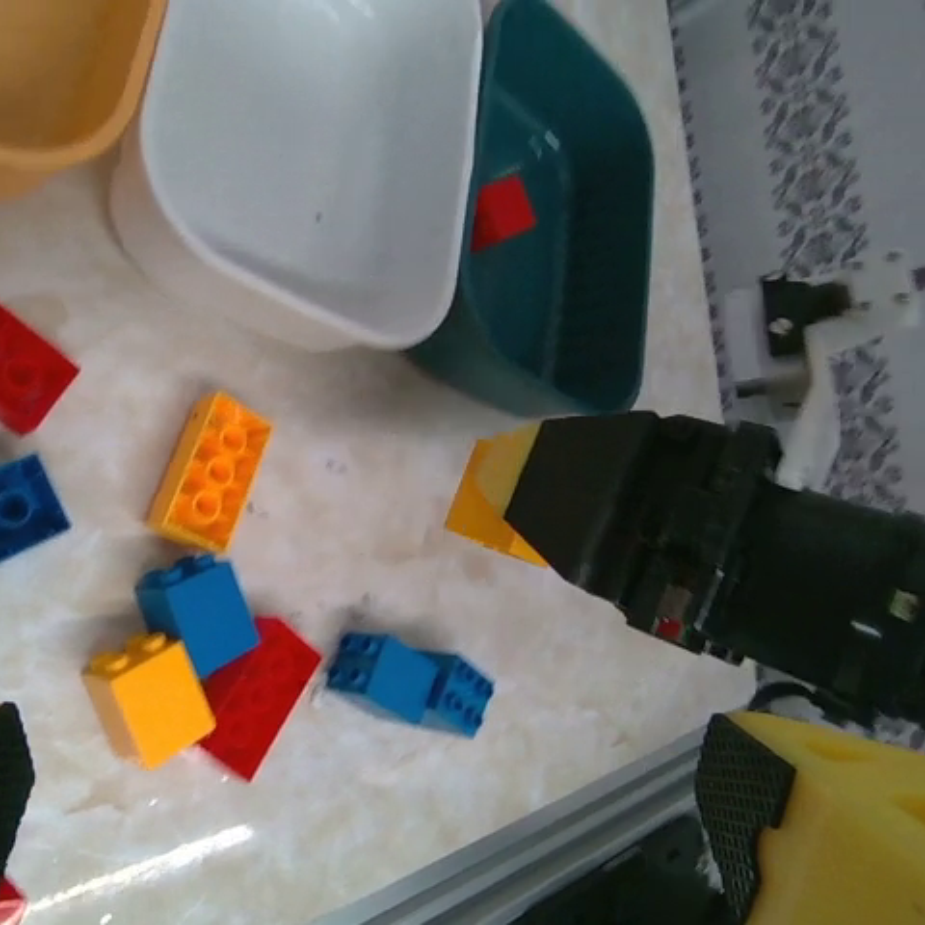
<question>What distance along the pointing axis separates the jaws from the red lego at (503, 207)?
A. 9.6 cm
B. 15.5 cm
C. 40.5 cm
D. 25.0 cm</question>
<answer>C</answer>
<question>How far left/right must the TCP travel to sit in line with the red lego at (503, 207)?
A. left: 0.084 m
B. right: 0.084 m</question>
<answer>B</answer>
